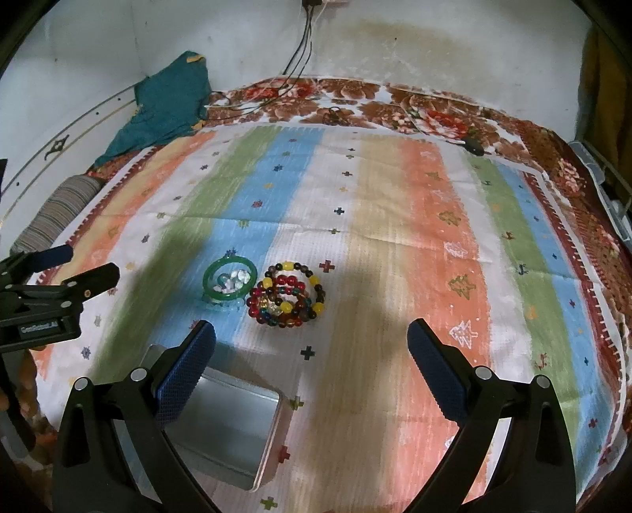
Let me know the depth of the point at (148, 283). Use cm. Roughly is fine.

about 30 cm

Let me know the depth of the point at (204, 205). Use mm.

about 412 mm

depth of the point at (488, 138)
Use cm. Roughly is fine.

about 56 cm

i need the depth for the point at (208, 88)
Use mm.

about 804 mm

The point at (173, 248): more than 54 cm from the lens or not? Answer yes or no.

no

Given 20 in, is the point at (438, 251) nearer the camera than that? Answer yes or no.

yes

